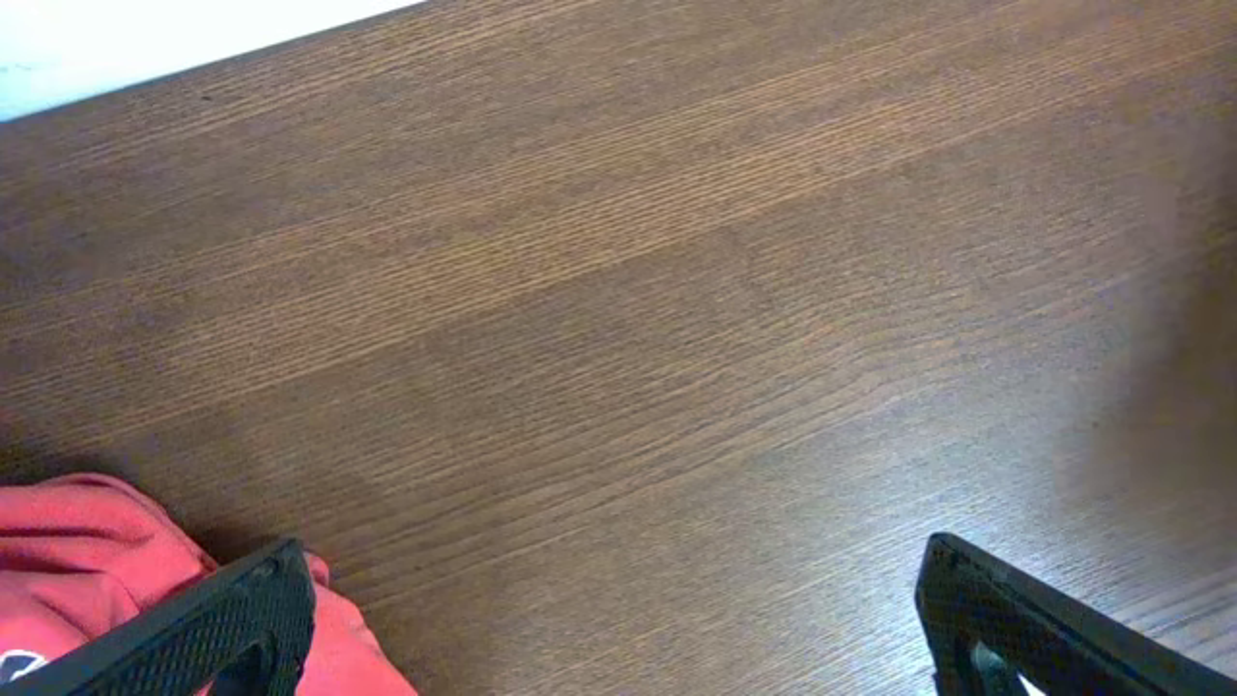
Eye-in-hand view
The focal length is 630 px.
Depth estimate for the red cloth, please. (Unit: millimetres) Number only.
219
